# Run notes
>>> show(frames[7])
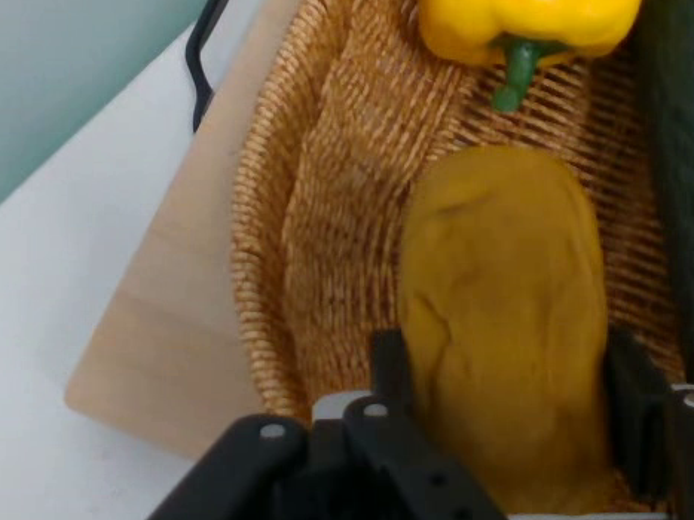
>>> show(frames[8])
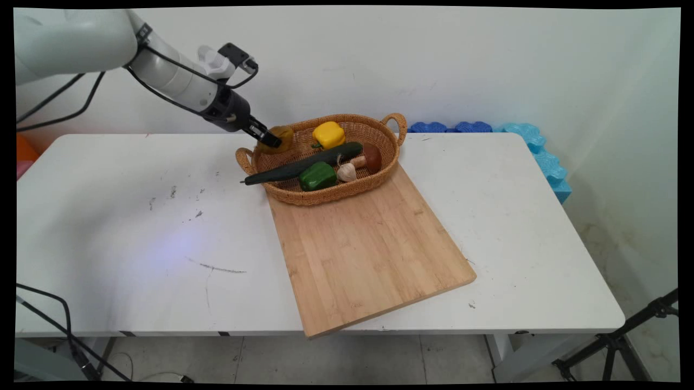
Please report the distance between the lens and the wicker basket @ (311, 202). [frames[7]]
Approx. 29.1 centimeters
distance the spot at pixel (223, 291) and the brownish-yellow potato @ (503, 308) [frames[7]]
Approx. 17.7 centimeters
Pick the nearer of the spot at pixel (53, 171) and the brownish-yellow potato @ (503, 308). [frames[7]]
The brownish-yellow potato @ (503, 308)
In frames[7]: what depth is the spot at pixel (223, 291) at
Approx. 33.4 centimeters
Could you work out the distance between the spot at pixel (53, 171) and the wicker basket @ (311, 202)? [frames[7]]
Approx. 12.6 centimeters
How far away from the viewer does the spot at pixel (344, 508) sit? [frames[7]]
Approx. 14.0 centimeters
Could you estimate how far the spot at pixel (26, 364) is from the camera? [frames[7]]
Approx. 33.5 centimeters
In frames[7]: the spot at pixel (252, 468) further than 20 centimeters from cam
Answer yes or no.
No
